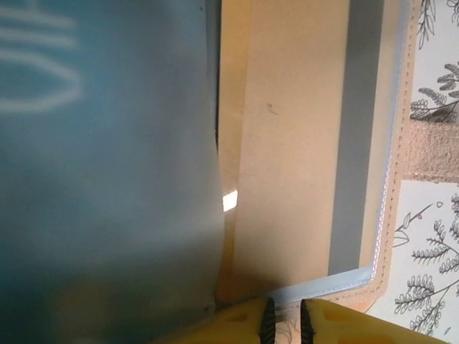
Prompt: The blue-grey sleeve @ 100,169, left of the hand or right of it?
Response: left

